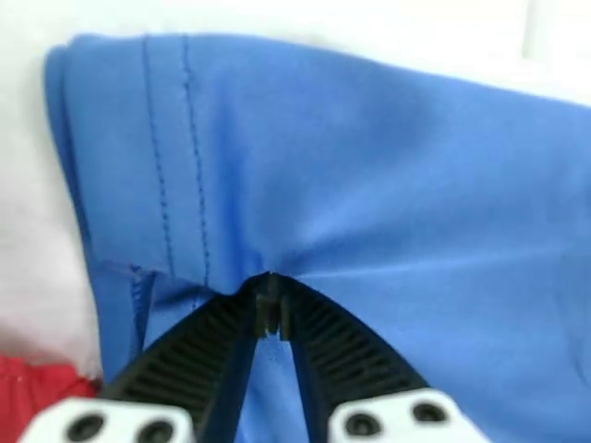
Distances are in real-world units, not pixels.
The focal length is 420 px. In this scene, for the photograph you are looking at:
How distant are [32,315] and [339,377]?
10.6cm

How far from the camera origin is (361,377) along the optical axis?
8.4cm

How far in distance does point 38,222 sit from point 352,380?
96 millimetres

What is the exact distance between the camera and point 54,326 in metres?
0.137

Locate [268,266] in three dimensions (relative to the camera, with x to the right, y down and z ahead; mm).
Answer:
(-8, 13, 125)

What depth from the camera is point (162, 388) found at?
0.082 meters

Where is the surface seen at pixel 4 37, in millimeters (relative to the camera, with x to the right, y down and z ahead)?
(-67, -42, 95)

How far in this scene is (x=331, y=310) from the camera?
0.103m

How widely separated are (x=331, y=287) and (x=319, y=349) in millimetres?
46

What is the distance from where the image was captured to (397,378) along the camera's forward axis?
83mm

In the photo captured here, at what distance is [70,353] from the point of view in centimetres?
14.2

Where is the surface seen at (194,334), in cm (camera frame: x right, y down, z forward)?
(-2.3, 2.6, 9.6)

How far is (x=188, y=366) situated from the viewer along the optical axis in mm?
87

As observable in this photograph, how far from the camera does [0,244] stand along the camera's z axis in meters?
0.122

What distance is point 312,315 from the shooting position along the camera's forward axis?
10.2 centimetres
